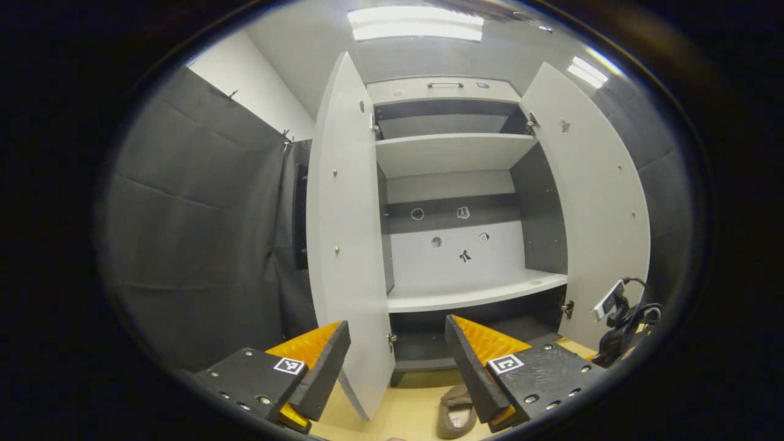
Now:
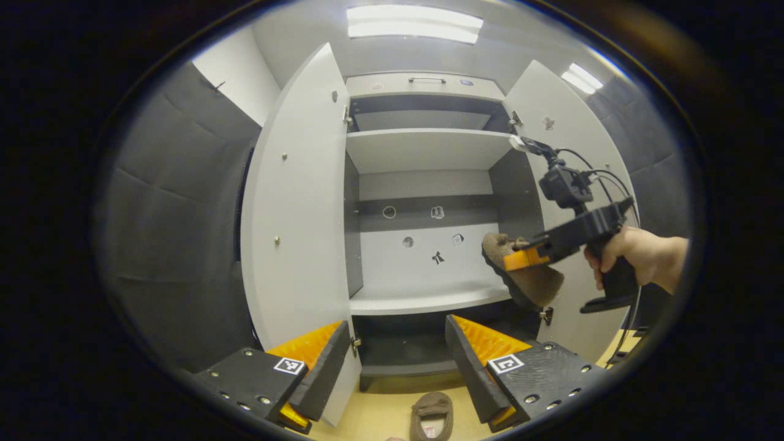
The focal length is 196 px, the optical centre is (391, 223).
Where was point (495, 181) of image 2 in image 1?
[517, 180]
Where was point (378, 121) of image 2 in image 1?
[401, 127]
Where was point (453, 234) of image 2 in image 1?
[479, 233]
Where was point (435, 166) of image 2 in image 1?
[459, 168]
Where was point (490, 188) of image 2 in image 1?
[512, 187]
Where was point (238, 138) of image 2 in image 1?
[261, 145]
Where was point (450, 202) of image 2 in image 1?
[475, 202]
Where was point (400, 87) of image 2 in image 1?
[421, 93]
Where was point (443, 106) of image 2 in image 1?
[462, 110]
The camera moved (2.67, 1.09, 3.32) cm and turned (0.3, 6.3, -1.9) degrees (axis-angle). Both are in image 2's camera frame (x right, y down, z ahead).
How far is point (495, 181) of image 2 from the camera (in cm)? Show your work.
Match in image 1: (517, 180)
Lens distortion: too large to triangulate
Depth: about 65.1 cm
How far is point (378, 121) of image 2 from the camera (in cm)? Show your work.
Match in image 1: (401, 127)
Lens distortion: too large to triangulate
Depth: about 63.5 cm
